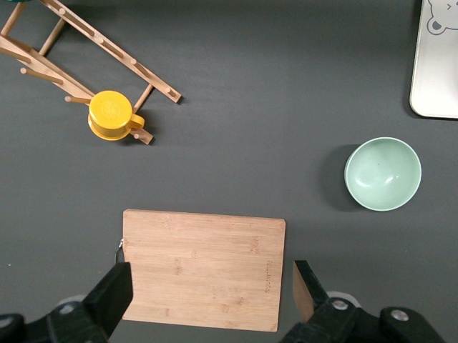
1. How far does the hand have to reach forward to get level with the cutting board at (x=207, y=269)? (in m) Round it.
0.39
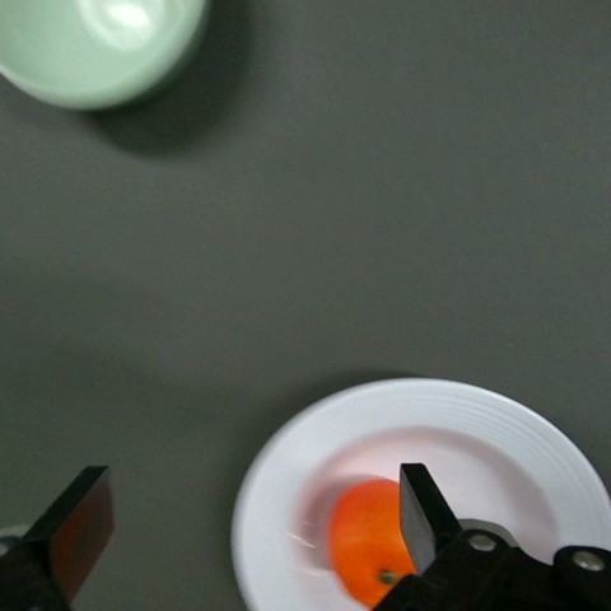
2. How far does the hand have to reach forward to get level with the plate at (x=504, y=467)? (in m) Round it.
0.12
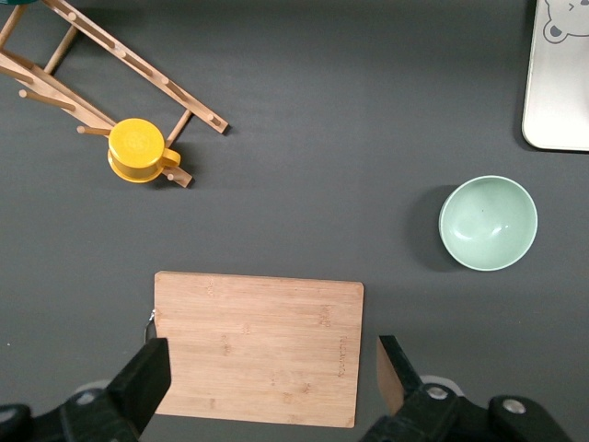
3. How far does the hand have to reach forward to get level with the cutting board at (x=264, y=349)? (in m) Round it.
0.39
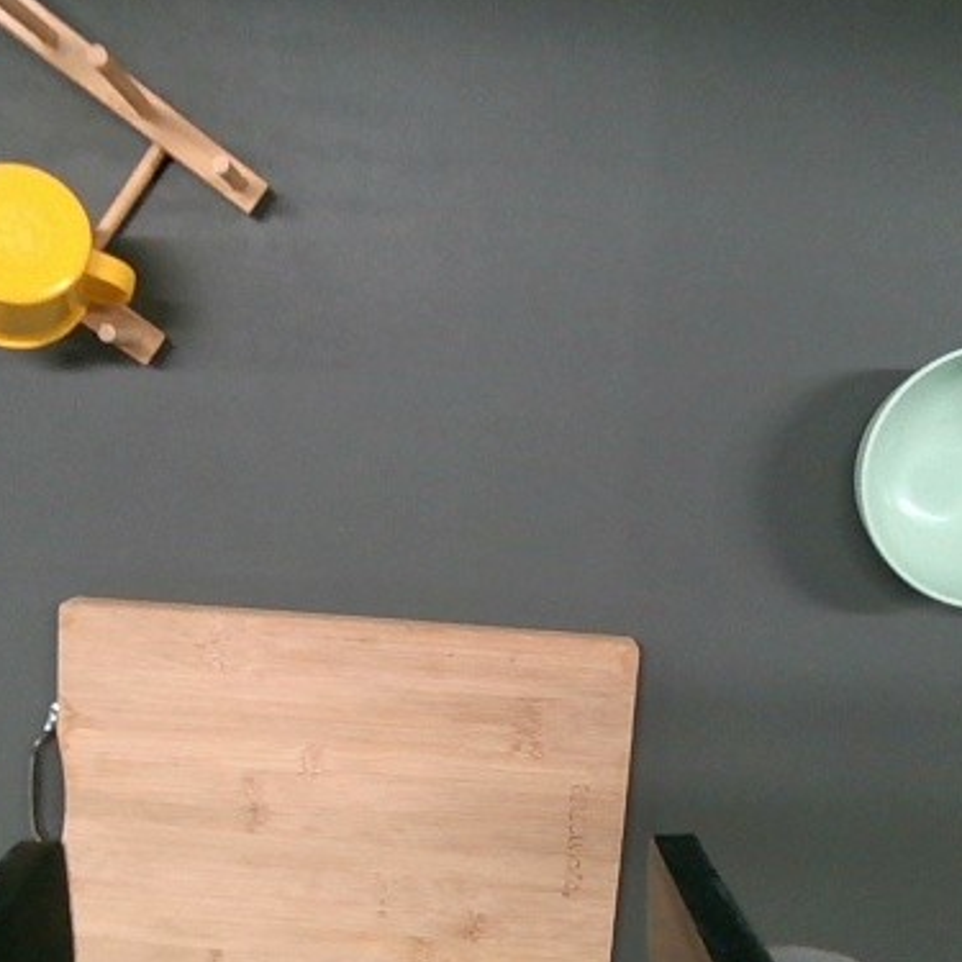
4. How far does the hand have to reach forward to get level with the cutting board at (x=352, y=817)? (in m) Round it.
0.40
